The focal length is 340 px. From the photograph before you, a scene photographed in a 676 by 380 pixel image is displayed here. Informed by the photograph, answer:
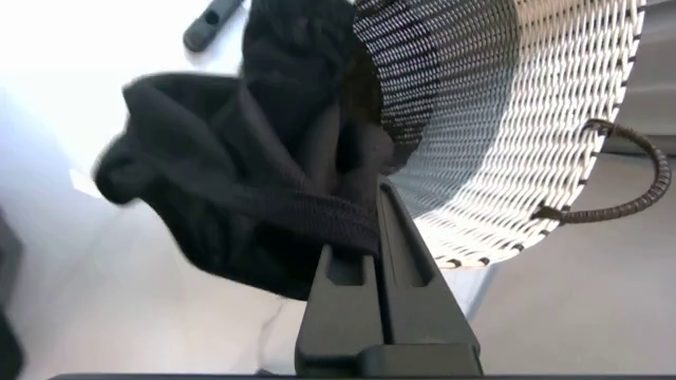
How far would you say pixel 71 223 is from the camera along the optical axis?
505 mm

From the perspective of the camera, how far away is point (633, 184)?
0.903m

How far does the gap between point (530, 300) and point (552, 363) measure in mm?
164

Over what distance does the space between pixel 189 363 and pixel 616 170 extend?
115.3 cm

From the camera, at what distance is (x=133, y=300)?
565 millimetres

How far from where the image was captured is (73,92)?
481mm

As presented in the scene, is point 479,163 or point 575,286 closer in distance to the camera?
point 479,163

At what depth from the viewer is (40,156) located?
1.557ft

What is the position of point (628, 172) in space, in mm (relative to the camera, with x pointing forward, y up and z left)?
(915, 51, -794)

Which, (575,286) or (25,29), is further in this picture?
(575,286)

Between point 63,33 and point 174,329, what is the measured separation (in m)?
0.496

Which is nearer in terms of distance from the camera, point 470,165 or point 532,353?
point 470,165

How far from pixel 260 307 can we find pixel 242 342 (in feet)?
0.253

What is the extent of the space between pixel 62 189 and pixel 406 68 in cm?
59.0

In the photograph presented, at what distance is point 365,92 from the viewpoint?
0.652m

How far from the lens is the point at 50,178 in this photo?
1.590 feet

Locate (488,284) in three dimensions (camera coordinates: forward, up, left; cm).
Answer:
(104.1, -28.5, -46.4)

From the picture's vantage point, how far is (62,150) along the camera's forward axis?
486 millimetres

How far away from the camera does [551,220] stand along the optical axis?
0.344 meters

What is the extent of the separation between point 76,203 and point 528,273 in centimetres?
108.9

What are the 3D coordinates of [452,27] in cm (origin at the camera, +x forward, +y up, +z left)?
(54.6, 26.3, -18.7)
